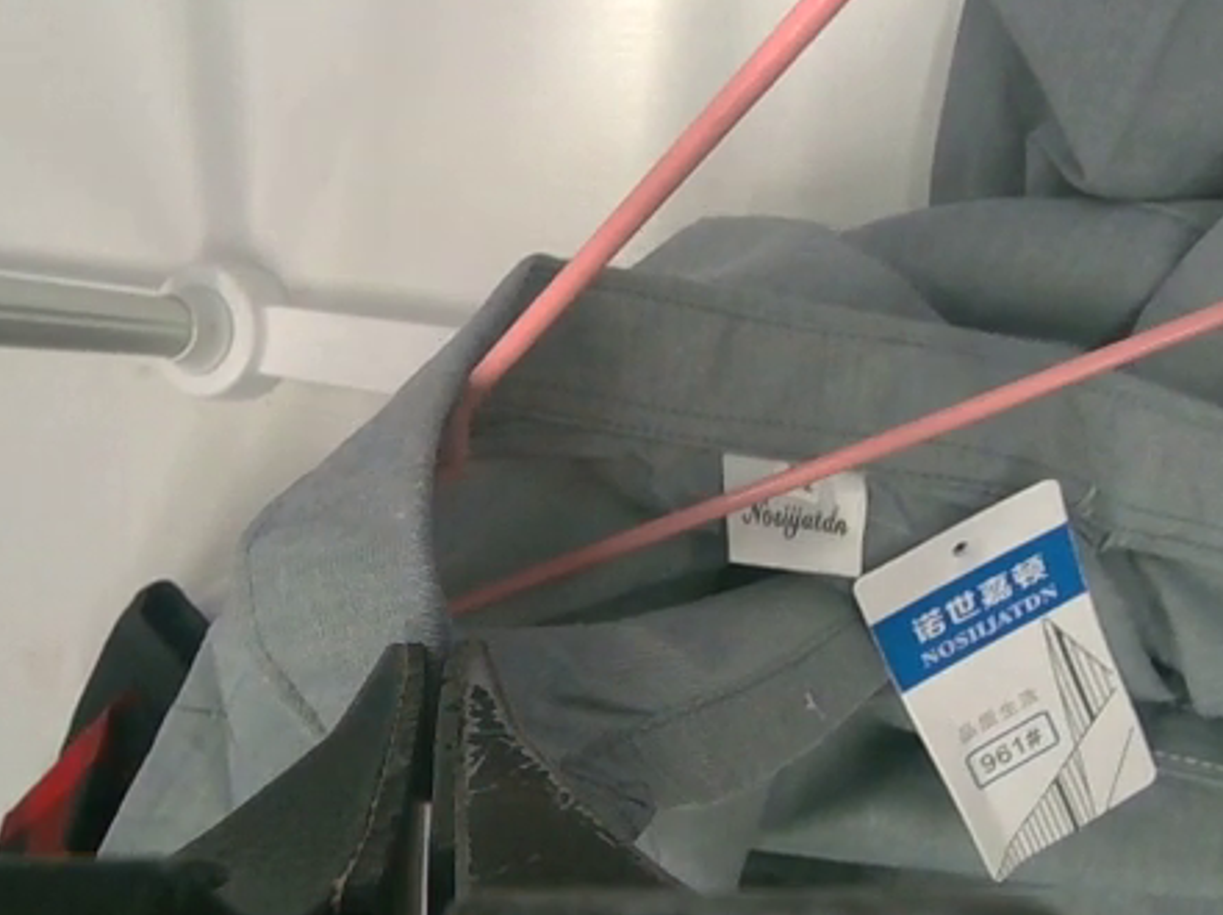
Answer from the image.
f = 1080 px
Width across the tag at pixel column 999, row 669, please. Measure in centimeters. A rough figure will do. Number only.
5
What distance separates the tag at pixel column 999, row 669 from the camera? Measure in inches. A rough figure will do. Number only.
10
